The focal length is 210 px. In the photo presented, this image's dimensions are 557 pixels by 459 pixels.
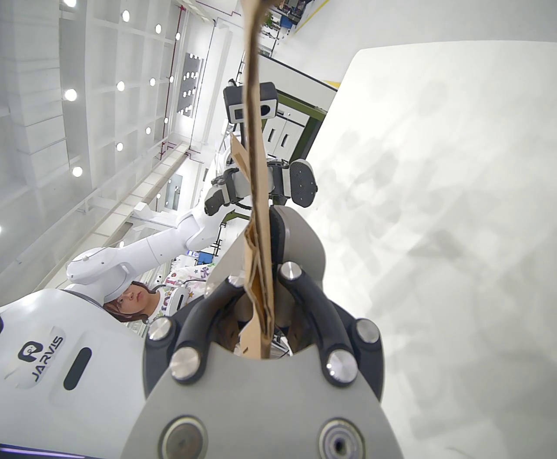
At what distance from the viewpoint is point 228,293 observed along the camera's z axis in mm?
80

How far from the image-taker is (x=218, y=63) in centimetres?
570.4

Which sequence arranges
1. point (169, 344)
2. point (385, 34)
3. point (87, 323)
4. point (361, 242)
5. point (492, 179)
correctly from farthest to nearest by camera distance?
1. point (385, 34)
2. point (87, 323)
3. point (361, 242)
4. point (492, 179)
5. point (169, 344)

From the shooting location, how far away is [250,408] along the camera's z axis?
4.9cm

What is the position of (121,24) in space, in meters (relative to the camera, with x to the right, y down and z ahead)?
(-3.110, -3.992, 3.870)

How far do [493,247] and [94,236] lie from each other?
6358mm

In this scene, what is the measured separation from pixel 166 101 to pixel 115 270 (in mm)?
7280

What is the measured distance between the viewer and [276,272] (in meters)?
0.089

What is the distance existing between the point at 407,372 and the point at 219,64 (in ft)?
23.967

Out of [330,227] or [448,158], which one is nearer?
[448,158]

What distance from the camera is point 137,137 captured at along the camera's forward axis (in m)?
5.666

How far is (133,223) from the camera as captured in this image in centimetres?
530.9

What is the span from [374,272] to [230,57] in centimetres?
713.9

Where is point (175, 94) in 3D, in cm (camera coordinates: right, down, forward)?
(-291.4, -370.8, 606.2)

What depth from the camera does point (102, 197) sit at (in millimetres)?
4986

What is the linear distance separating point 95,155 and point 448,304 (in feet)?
20.234

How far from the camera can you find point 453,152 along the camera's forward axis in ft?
0.706

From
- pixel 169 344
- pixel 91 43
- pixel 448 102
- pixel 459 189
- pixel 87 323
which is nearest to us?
pixel 169 344

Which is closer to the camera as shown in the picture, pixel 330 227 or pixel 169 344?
pixel 169 344

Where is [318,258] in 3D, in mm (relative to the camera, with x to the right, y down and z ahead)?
(22, 20, 101)

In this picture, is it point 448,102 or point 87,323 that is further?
point 87,323

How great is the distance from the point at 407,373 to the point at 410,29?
1793 mm

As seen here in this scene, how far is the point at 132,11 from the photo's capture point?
394.9cm
